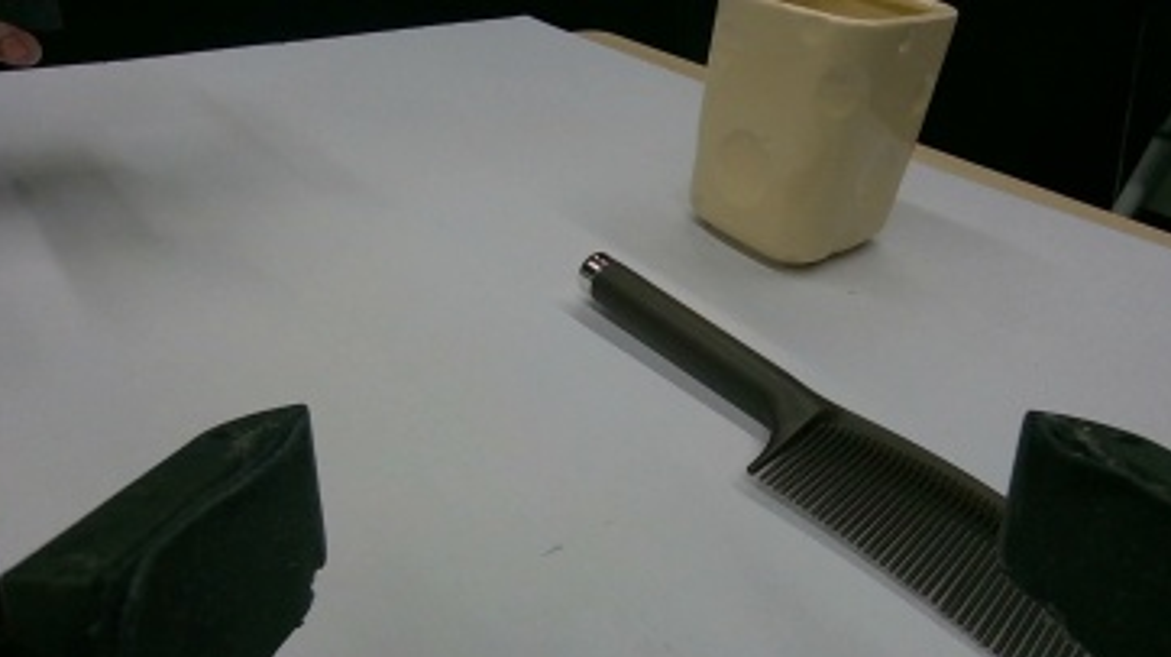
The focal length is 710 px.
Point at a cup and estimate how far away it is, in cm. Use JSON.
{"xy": [823, 66], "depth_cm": 27.1}
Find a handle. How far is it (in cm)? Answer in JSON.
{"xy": [690, 341], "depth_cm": 25.9}
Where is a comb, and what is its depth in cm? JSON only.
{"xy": [894, 500], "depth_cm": 21.3}
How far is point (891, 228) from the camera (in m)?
0.374
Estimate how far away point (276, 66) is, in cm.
51.9
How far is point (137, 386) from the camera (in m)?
0.243
